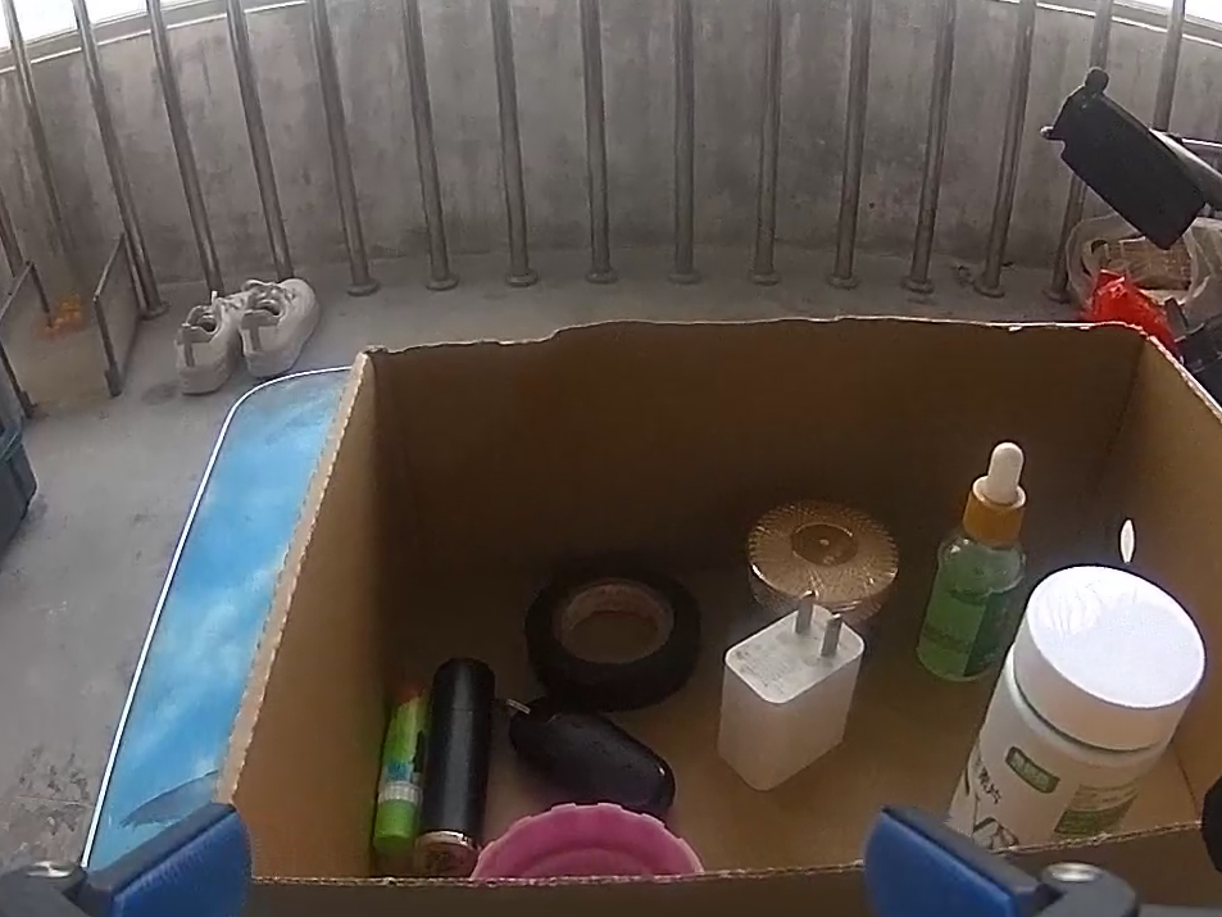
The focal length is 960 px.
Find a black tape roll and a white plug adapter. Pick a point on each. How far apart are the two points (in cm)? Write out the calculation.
Black tape roll: pixel (631, 672), depth ≈ 34.8 cm
White plug adapter: pixel (789, 684), depth ≈ 29.7 cm
Offset across the image ≈ 4.7 cm
Depth offset = 34.8 - 29.7 = 5.1 cm
Distance = sqrt(offset across the image^2 + depth offset^2) = sqrt(4.7^2 + 5.1^2) = 6.9 cm
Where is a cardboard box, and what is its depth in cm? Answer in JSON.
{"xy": [475, 470], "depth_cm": 37.6}
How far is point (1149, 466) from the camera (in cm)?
32.9
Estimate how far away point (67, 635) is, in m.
1.107
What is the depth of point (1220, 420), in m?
0.278
